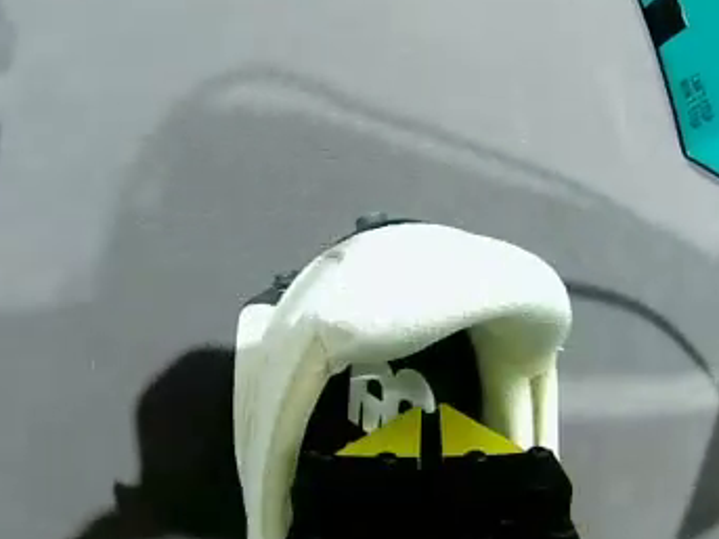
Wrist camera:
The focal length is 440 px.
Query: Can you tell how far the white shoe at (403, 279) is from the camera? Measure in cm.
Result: approx. 10.1 centimeters
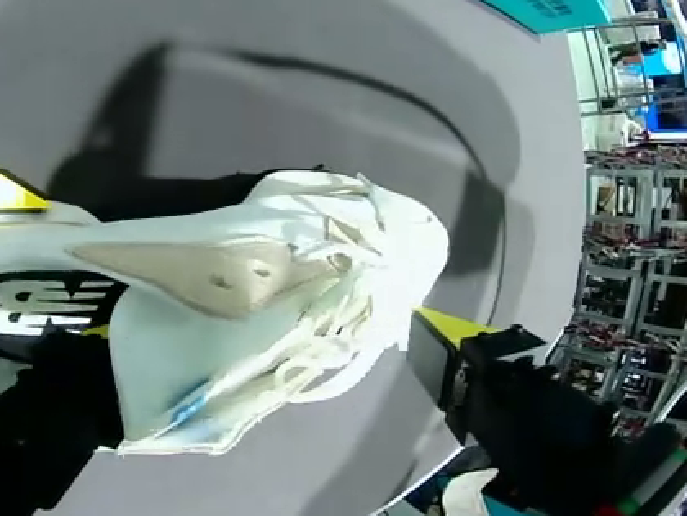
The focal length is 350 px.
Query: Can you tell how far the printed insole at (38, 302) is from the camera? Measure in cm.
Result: approx. 9.8 centimeters
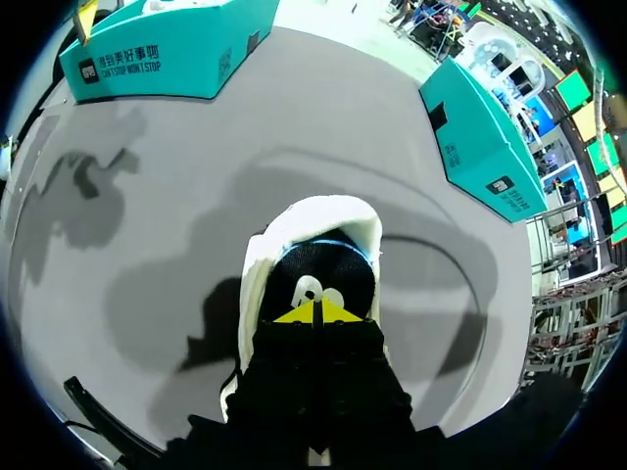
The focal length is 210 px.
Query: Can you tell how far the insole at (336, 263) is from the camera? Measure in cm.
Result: approx. 10.6 centimeters
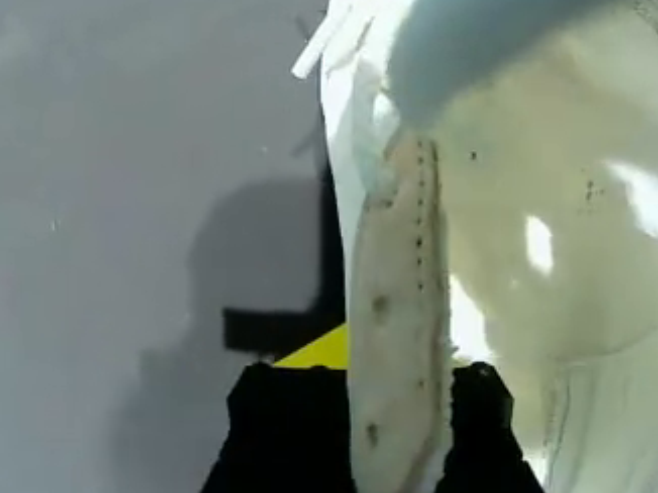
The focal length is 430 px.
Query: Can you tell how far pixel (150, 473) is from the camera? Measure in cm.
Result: approx. 17.2 centimeters
